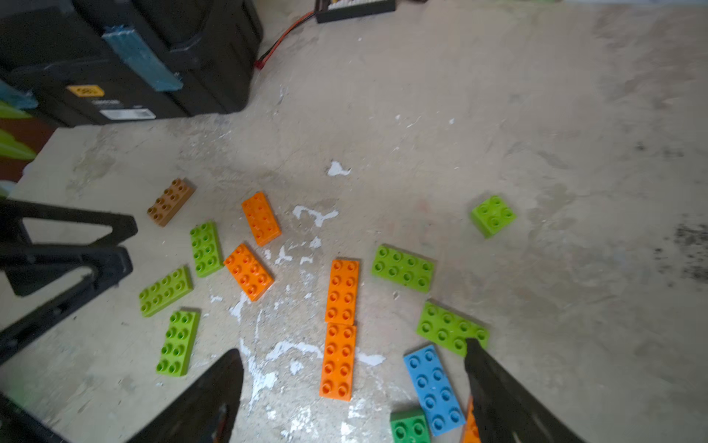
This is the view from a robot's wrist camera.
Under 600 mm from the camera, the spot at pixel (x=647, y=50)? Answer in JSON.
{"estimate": true}

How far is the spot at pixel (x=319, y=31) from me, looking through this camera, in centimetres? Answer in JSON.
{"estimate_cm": 43.4}

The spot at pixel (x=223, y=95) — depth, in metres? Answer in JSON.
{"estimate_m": 0.365}

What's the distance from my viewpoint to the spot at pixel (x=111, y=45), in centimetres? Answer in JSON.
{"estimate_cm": 29.0}

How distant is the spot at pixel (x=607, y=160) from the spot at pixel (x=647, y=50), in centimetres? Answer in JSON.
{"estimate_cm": 17.2}

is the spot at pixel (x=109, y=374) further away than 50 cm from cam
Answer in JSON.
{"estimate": false}

